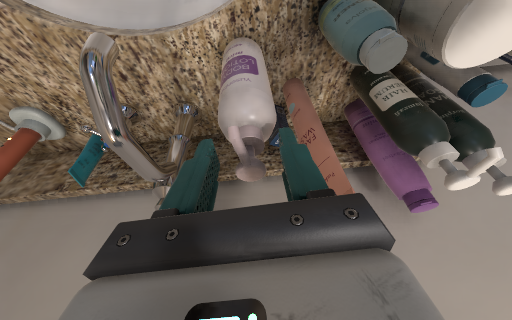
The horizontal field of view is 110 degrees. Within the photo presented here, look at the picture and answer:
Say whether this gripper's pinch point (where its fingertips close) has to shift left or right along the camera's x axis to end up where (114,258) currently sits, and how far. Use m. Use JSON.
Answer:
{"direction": "left", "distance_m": 0.039}

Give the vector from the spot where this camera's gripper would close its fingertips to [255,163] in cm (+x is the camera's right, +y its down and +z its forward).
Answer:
(0.7, 1.3, -1.2)

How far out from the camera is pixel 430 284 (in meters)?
0.230

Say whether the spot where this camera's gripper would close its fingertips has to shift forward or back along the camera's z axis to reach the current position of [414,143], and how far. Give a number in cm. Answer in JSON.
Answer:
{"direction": "forward", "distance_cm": 5.3}

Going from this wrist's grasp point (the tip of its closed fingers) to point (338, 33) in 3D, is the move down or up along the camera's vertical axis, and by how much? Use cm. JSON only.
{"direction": "up", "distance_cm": 12.6}

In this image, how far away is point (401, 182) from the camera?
9.87 inches

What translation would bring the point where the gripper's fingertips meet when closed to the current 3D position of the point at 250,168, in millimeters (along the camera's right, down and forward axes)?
(3, 17, -11)

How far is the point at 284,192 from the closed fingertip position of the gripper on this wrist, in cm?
19.4

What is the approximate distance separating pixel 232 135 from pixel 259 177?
50 millimetres

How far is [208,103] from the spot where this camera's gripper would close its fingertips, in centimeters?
22.7

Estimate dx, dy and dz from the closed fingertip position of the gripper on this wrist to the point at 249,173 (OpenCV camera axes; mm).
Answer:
(2, 21, -6)

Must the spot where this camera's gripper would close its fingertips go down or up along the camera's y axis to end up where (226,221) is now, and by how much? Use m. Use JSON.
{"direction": "down", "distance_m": 0.032}

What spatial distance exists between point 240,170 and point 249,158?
0.013m

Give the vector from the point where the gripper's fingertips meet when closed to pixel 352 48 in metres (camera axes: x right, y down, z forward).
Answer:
(0.104, -0.101, 0.027)

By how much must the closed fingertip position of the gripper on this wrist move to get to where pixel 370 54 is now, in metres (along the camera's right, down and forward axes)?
(0.110, -0.085, 0.009)

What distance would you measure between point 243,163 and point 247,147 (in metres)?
0.028

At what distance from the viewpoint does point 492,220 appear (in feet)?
0.884

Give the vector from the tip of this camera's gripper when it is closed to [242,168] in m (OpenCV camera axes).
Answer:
(-0.004, 0.017, -0.012)

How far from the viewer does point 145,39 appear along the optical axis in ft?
0.830

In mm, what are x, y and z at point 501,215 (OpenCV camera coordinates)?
(372, 84, 273)
